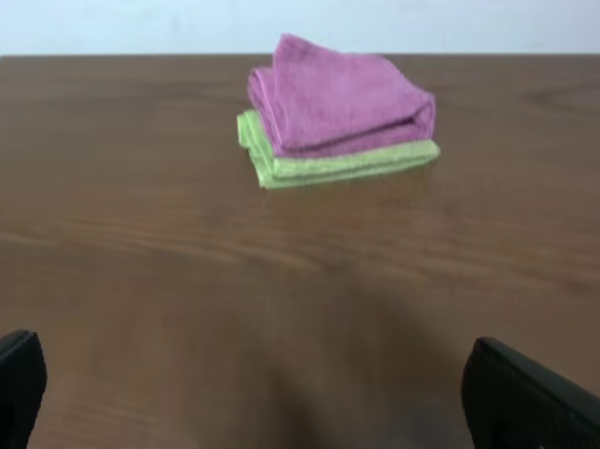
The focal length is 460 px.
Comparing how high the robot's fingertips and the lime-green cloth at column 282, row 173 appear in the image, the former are lower.
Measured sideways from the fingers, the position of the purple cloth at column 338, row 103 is 0.075 m to the right.
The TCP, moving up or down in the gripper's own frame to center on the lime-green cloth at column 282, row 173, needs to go 0.080 m down.
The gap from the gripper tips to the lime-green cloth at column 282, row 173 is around 0.297 m.
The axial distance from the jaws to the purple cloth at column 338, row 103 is 0.309 m.
